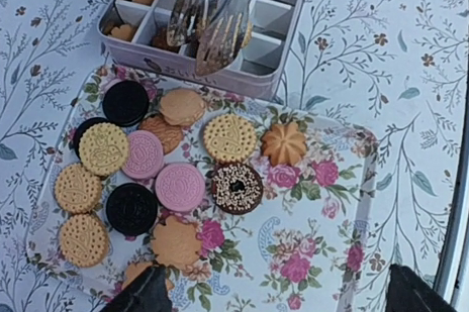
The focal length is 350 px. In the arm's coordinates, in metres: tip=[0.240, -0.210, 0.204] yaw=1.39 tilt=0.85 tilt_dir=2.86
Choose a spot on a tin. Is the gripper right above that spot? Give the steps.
Tin: pixel (267, 49)
Where the gripper would land: (252, 263)
Offset right in the image ≈ 0.007 m
Offset up in the image ≈ 0.188 m
Image right, in the arm's axes = (cos(yaw), sin(yaw)) = (cos(1.39), sin(1.39)) = (0.180, 0.984)
Image up, in the arm's axes = (-sin(yaw), cos(yaw)) = (-0.984, 0.180)
Move = offset right * image right + offset up * image up = 0.007 * (0.180, 0.984) + 0.188 * (-0.984, 0.180) = (-0.184, 0.041) m
New position = tip + move = (0.240, -0.210) + (-0.184, 0.041) = (0.056, -0.169) m
Length of the move = sqrt((-0.184)^2 + 0.041^2) = 0.189 m
Lined up (within 0.02 m)? 0.189 >= 0.02, so no
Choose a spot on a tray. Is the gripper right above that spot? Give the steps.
Tray: pixel (300, 279)
Where the gripper would land: (252, 263)
Offset right in the image ≈ 0.041 m
Offset up in the image ≈ -0.015 m
Image right, in the arm's axes = (cos(yaw), sin(yaw)) = (cos(1.39), sin(1.39)) = (0.180, 0.984)
Image up, in the arm's axes = (-sin(yaw), cos(yaw)) = (-0.984, 0.180)
Move = offset right * image right + offset up * image up = 0.041 * (0.180, 0.984) + (-0.015) * (-0.984, 0.180) = (0.022, 0.038) m
New position = tip + move = (0.240, -0.210) + (0.022, 0.038) = (0.262, -0.172) m
Length of the move = sqrt(0.022^2 + 0.038^2) = 0.044 m
Lined up (within 0.02 m)? 0.044 >= 0.02, so no
